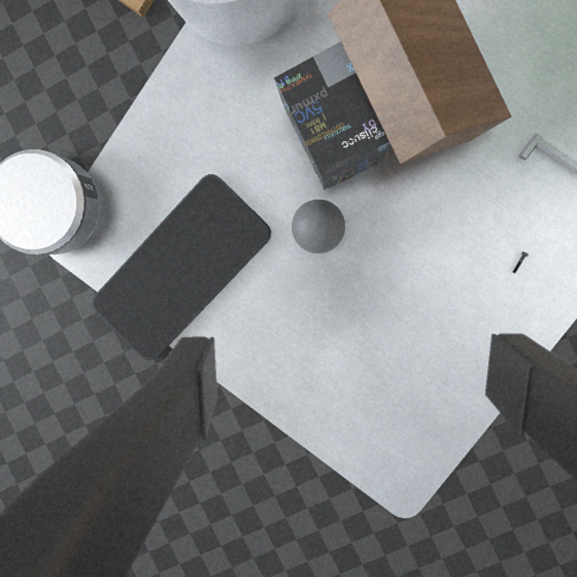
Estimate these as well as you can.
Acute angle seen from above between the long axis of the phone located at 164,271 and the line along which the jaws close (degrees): 45
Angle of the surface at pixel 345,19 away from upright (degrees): 47
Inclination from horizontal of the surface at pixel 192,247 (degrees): 0
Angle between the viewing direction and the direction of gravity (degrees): 6
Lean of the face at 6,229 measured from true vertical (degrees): 90
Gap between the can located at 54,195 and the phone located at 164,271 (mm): 38
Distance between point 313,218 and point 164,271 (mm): 139
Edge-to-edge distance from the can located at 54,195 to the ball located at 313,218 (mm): 168
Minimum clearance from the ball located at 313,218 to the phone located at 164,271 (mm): 22
